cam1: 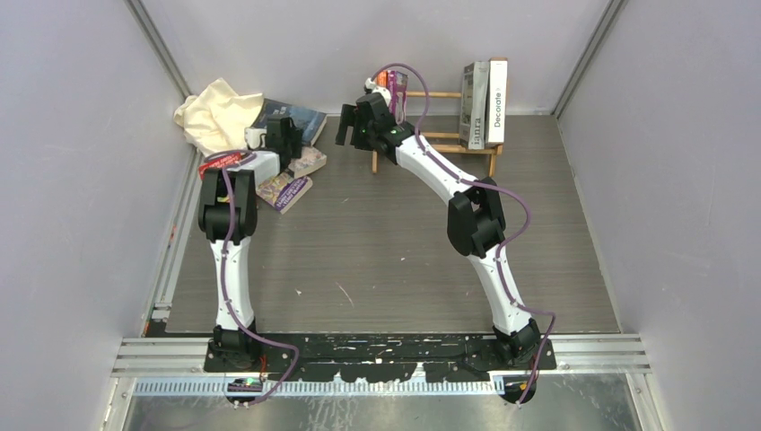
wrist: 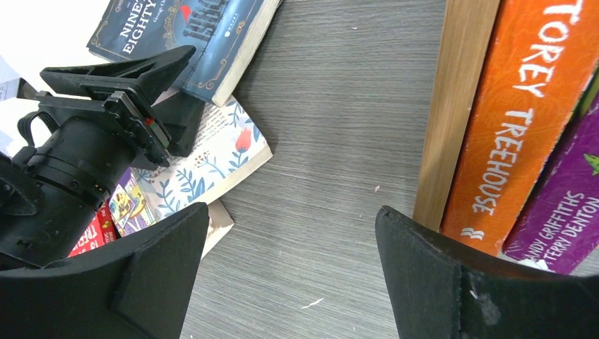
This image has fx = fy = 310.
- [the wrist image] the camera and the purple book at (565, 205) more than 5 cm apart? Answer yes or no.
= Yes.
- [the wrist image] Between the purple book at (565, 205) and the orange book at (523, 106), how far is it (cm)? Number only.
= 4.2
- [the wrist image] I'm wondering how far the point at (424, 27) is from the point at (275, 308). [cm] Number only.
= 28.9
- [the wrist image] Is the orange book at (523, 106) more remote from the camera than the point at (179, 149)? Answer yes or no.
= No.
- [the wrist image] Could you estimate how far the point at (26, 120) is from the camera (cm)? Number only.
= 25.5
